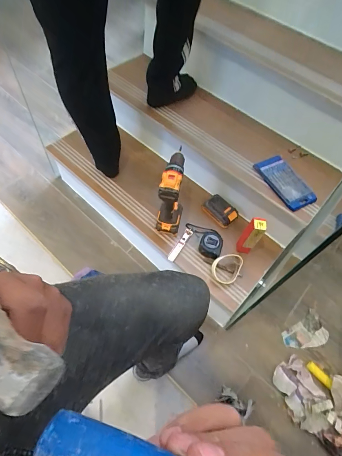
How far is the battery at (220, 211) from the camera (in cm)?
100.4
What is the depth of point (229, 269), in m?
0.886
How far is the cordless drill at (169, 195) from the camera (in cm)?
89.8
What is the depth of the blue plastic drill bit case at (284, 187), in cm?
87.5
